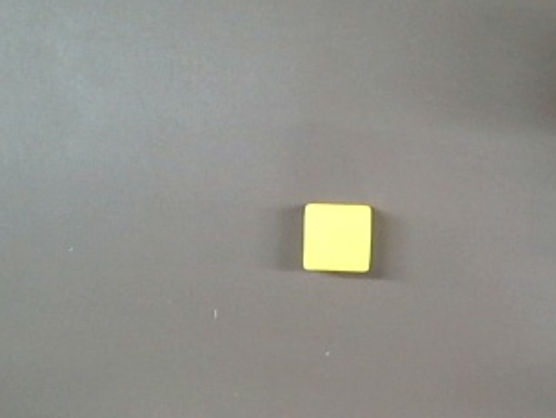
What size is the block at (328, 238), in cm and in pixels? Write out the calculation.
Actual size ≈ 5.4 cm
Edge pixels: (302, 238), (375, 238)
Apparent size = 375 - 302 = 73 px
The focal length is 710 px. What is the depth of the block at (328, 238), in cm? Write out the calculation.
Distance = focal length · actual size / apparent size = 710 · 5.4 / 73 = 52.5 cm
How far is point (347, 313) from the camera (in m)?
0.581
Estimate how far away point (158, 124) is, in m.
0.570
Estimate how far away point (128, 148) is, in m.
0.572
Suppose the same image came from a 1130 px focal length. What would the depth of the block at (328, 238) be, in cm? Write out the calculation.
Distance = focal length · actual size / apparent size = 1130 · 5.4 / 73 = 83.6 cm
